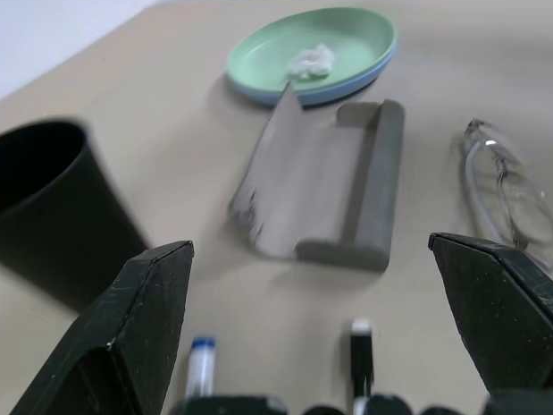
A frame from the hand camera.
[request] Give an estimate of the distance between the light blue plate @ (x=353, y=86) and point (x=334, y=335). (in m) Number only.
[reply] 0.234
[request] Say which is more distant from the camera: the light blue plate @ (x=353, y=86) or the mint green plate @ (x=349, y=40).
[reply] mint green plate
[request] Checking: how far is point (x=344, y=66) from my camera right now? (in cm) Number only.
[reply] 37.2
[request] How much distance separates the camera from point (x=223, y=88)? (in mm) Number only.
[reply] 401
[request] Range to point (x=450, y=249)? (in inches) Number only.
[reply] 3.7
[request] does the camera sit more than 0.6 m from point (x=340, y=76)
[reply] no
